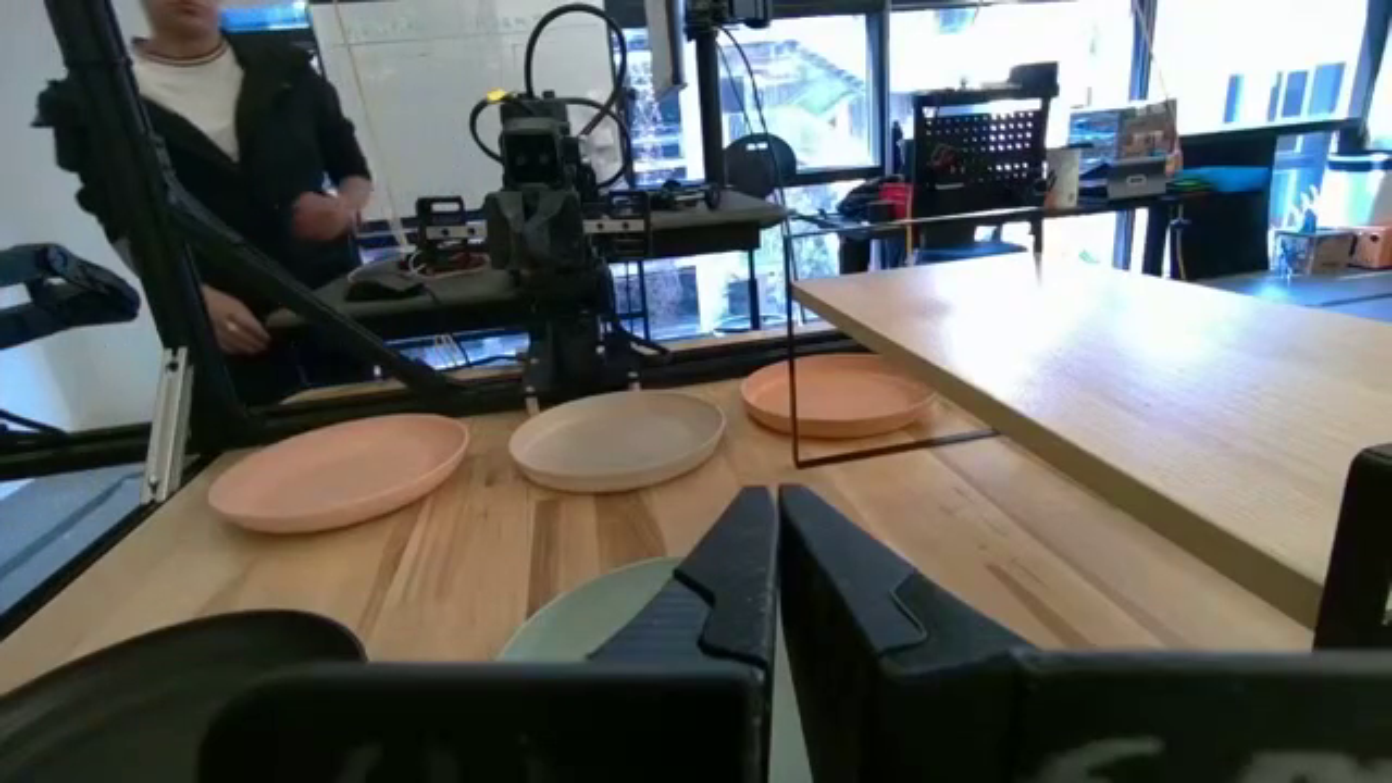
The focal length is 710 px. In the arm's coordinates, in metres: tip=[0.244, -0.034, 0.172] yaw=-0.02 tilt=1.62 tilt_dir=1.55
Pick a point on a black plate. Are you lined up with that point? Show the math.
Black plate: at (109, 718)
Spot straight below the gripper: below the picture
Error right in the picture ≈ -0.318 m
Error up in the picture ≈ 0.179 m
Picture right, in the arm's axes = (cos(yaw), sin(yaw)) = (cos(-0.02), sin(-0.02)) = (1.000, -0.020)
Picture up, in the arm's axes = (-sin(yaw), cos(yaw)) = (0.020, 1.000)
Move = error right × picture right + error up × picture up = -0.318 × (1.000, -0.020) + 0.179 × (0.020, 1.000) = (-0.314, 0.185) m
New position = tip + move = (0.244, -0.034) + (-0.314, 0.185) = (-0.070, 0.151) m
Distance to move = √((-0.314)² + 0.185²) = 0.364 m
Lined up (within 0.02 m)? 0.364 ≥ 0.02, so no
